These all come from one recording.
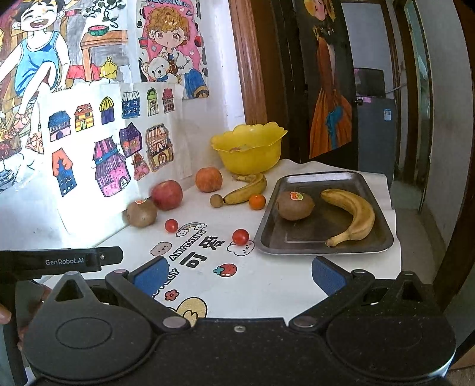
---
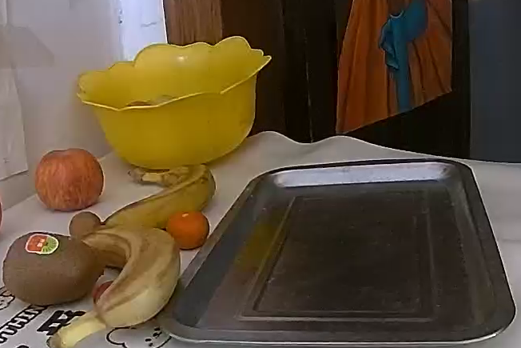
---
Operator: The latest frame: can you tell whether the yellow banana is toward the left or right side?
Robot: Left
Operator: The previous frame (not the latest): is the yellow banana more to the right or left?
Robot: Right
